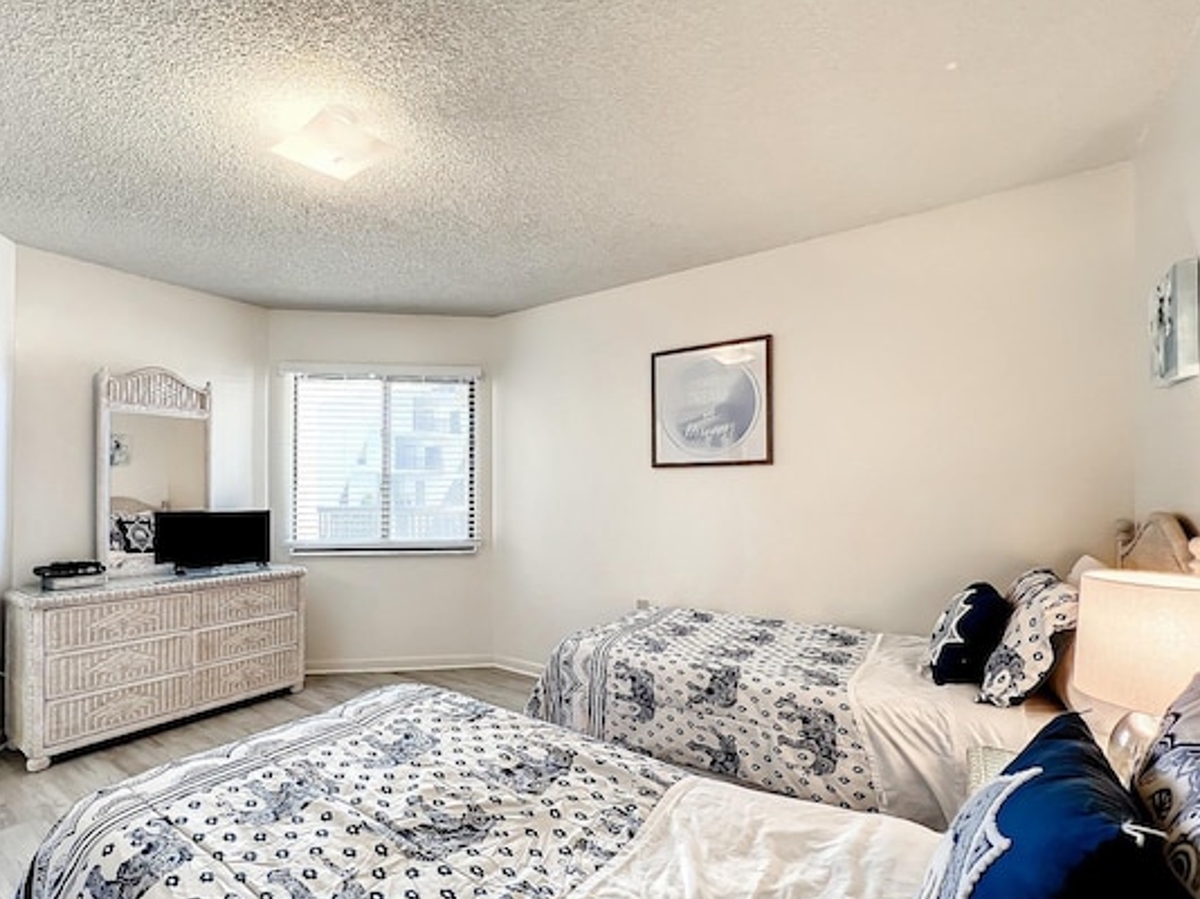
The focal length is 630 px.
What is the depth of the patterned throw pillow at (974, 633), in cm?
213.9
